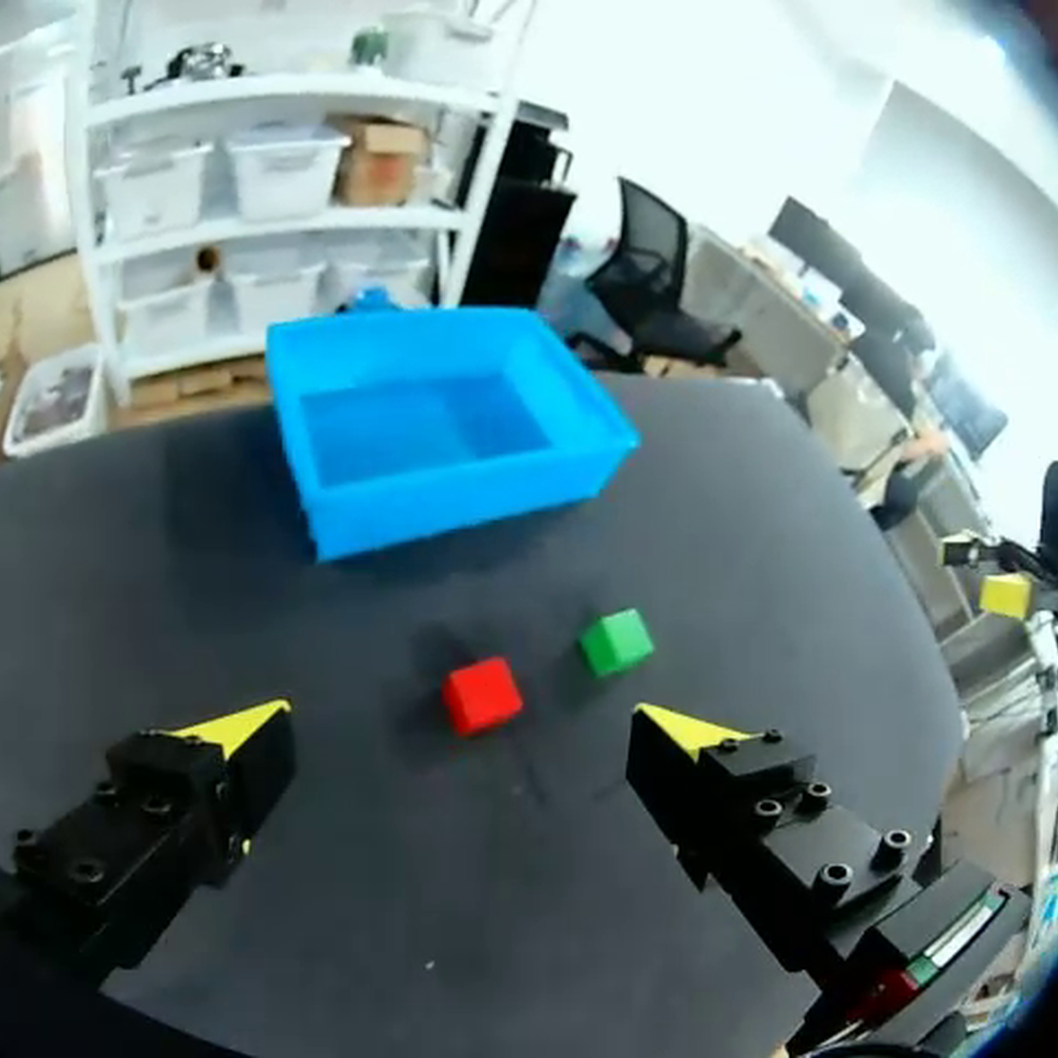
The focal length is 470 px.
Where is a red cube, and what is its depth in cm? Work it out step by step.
Location: (483, 697)
Edge pixels: (469, 663), (493, 728)
Span in pixels = √((493 − 469)² + (728 − 663)²) = 69 px
Real span ≈ 3.6 cm
Distance from the camera = focal length × real span / span in pixels = 470 × 3.6 / 69 = 24.5 cm
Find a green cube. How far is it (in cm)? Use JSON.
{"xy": [616, 644], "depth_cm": 26.1}
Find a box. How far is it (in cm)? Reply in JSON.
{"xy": [435, 422], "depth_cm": 36.6}
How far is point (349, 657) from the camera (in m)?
0.25
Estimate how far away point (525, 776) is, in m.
0.23
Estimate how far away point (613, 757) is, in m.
0.25
